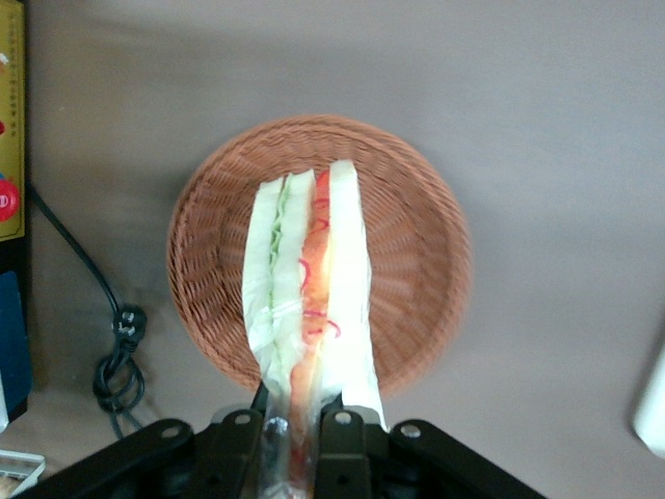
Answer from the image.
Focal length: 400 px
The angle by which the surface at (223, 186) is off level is 53°.
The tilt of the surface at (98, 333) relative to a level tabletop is 0°.
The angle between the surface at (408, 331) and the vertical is 40°.
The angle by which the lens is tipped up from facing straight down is 14°.
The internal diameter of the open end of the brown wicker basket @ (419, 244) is 10.7 inches.
